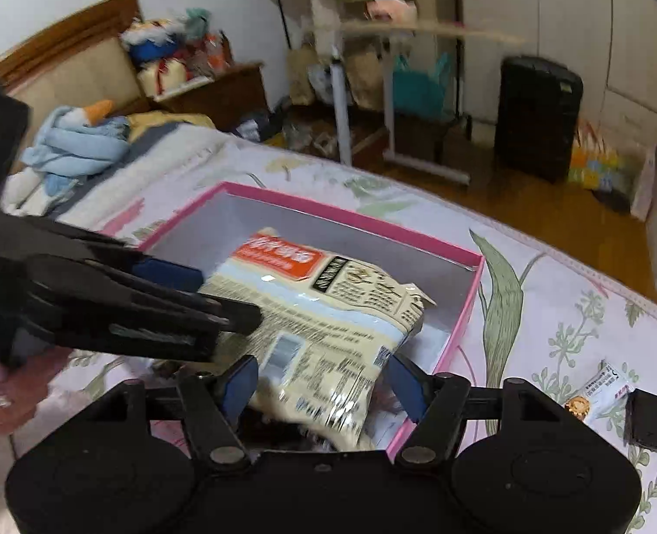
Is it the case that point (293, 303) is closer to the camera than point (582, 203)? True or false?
True
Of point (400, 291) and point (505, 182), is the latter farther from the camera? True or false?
True
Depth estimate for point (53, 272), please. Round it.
9cm
